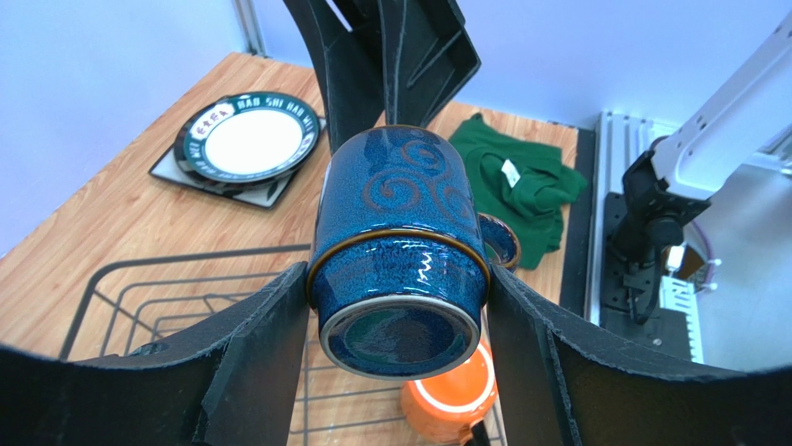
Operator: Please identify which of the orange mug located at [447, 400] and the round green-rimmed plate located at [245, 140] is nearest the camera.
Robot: The orange mug.
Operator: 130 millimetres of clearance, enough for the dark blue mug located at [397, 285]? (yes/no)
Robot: Yes.
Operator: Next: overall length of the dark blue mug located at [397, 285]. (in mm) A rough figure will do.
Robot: 91 millimetres.
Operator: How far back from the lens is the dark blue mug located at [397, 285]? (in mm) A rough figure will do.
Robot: 110 millimetres.
